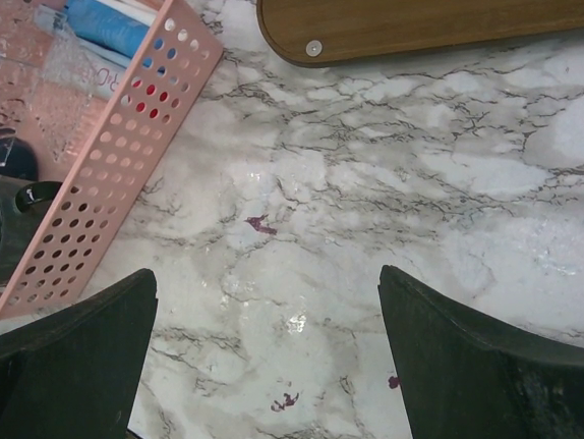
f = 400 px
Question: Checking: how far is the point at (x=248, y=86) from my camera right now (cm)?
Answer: It's roughly 32.3 cm from the lens.

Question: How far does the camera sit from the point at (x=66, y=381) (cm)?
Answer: Roughly 8.5 cm.

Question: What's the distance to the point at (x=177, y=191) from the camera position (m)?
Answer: Around 0.339 m.

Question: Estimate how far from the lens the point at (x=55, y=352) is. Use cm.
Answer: The point at (x=55, y=352) sits about 8.1 cm away.

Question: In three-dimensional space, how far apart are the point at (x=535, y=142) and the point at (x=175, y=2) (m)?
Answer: That's roughly 0.247 m.

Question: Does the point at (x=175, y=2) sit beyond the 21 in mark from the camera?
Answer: No.

